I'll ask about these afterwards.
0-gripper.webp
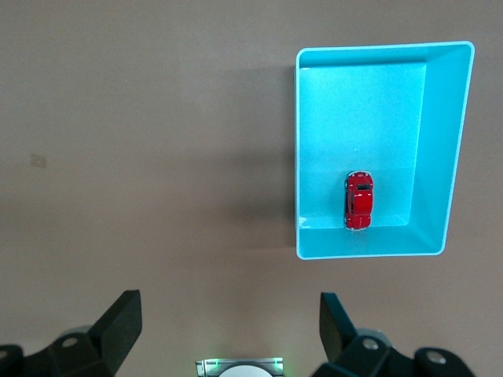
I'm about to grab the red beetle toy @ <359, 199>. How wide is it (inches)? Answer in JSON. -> {"answer_in": 1.9}
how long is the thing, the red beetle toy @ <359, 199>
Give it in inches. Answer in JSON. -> {"answer_in": 4.2}
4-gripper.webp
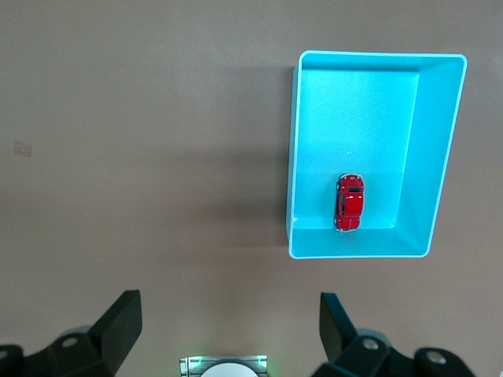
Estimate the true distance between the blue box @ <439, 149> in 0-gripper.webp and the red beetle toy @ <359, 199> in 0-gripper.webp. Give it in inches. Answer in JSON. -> {"answer_in": 5.8}
